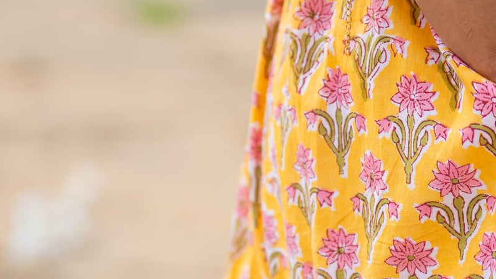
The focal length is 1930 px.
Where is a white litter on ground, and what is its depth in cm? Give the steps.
Pixel: (53, 219)
Edges: (7, 263), (102, 172)
Apparent span = sqrt((102 - 7)**2 + (263 - 172)**2) = 132 px
Physical span ~ 16.0 cm
Distance from the camera = focal length * physical span / apparent span = 1930 * 16.0 / 132 = 233.9 cm
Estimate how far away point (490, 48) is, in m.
0.81
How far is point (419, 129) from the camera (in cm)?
84.0
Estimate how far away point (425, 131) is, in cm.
83.9
